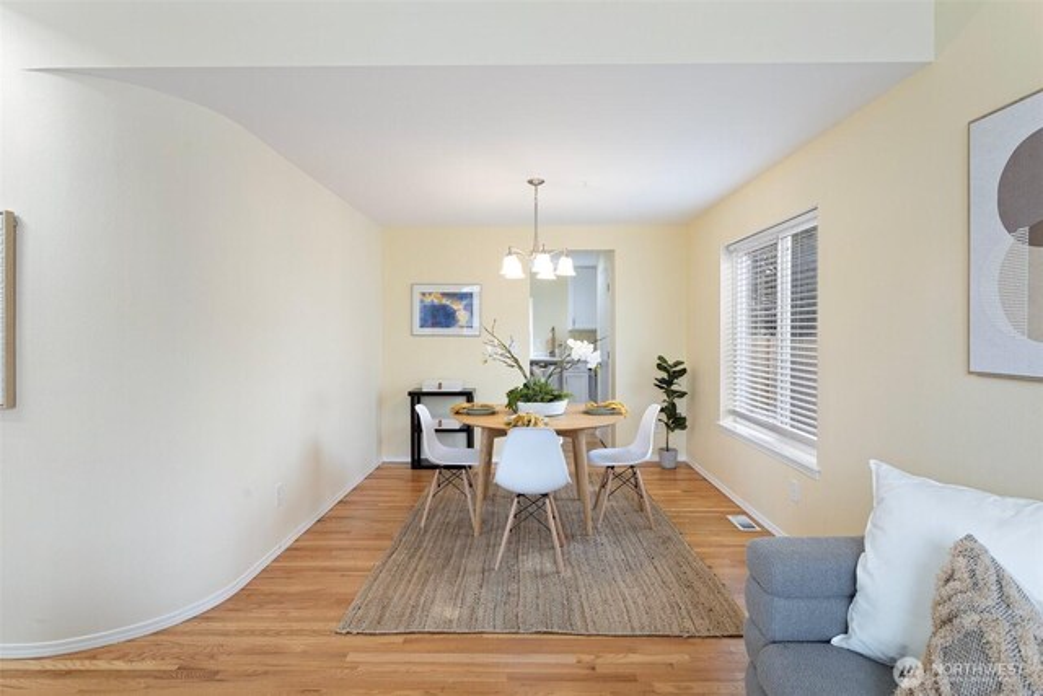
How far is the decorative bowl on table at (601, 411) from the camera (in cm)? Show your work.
Endpoints: (584, 411), (621, 411)
True span ≈ 24.6 cm
Span in the image = 621 - 584 = 37 px
Focal length ≈ 530 px
Distance from the camera = focal length * true span / span in the image = 530 * 24.6 / 37 = 352.4 cm
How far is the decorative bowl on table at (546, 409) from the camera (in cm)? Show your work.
Endpoints: (517, 410), (568, 406)
True span ≈ 32.8 cm
Span in the image = sqrt((568 - 517)^2 + (410 - 406)^2) = 51 px
Distance from the camera = focal length * true span / span in the image = 530 * 32.8 / 51 = 340.9 cm
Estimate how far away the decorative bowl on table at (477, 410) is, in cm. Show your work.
Endpoints: (459, 409), (496, 411)
True span ≈ 24.2 cm
Span in the image = sqrt((496 - 459)^2 + (411 - 409)^2) = 37 px
Distance from the camera = focal length * true span / span in the image = 530 * 24.2 / 37 = 346.6 cm
